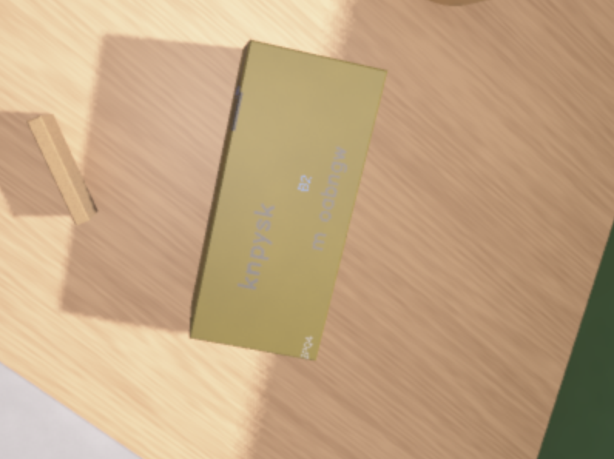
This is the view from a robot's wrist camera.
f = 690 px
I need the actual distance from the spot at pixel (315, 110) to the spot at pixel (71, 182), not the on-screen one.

~12.3 cm

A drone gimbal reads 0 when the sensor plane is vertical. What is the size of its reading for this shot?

~76°

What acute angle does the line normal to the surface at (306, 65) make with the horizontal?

~90°

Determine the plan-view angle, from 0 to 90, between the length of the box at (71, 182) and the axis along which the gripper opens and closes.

~67°

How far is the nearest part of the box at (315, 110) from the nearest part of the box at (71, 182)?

~5.9 cm

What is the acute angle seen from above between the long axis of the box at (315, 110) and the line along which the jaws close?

~79°

